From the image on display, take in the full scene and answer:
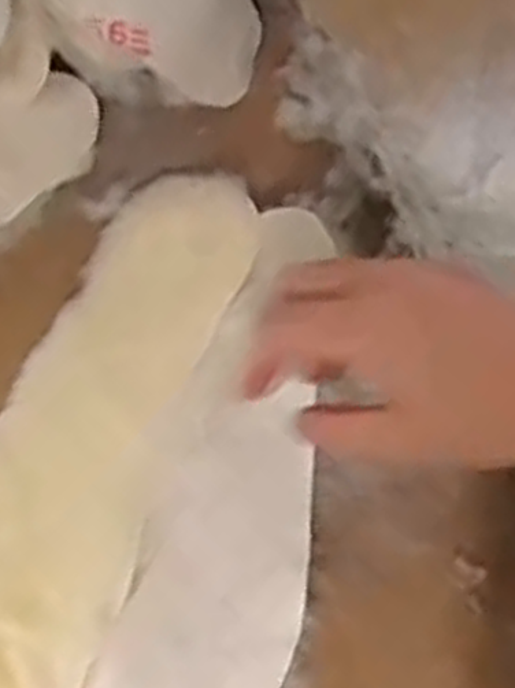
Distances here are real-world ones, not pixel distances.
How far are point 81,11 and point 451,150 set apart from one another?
17.9cm

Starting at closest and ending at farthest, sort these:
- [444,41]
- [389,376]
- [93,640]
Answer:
[389,376] → [93,640] → [444,41]

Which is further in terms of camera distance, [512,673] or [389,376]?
[512,673]

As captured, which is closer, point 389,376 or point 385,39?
point 389,376

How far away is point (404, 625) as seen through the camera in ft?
1.575

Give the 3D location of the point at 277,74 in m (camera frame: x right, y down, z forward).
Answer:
(0.010, -0.134, 0.546)

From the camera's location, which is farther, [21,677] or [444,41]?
[444,41]

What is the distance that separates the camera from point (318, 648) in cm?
47.7

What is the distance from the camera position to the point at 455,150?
500 millimetres

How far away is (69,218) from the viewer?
20.83 inches

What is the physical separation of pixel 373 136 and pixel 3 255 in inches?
7.30

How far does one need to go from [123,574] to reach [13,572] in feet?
0.163

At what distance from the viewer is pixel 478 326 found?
37.6cm

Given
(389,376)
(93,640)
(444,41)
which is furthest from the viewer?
(444,41)

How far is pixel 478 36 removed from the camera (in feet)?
1.695

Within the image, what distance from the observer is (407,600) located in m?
0.482

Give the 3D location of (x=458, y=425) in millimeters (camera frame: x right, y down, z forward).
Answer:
(71, 29, 382)

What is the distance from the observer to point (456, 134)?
1.648 ft

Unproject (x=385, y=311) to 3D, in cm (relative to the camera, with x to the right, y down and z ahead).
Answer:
(4.5, -1.1, 38.3)

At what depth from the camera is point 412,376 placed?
38.4 centimetres

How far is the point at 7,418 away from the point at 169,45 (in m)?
0.189

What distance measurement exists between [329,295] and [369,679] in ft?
0.612

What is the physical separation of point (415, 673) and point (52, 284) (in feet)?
0.810
